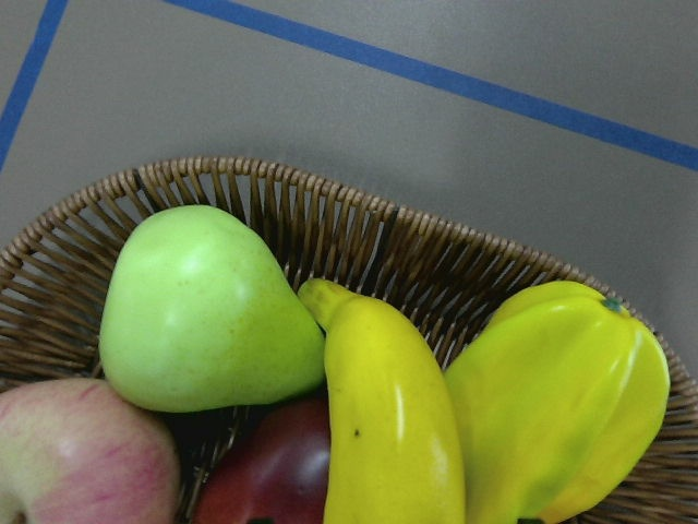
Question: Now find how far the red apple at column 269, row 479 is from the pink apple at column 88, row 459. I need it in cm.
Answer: 5.7 centimeters

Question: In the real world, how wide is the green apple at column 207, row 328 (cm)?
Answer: 6.4 centimeters

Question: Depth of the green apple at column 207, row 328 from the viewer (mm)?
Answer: 158 millimeters

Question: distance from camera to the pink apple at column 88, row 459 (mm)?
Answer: 158 millimeters

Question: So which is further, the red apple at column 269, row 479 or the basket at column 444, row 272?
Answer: the basket

